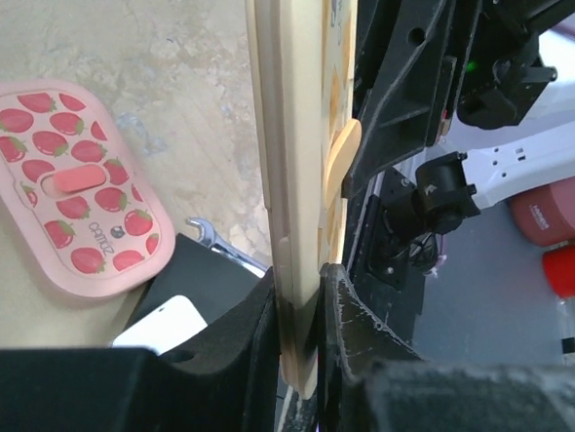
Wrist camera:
Compute the real length of the pink box. (in metres)
Answer:
0.187 m.
What would you say the width of the pink box is? (in metres)
Answer:
0.103 m.
What distance is the pink box from the camera at? (in metres)
Answer:
0.322 m.
At what distance from the camera does the lid appear? (in metres)
Answer:
0.082 m.
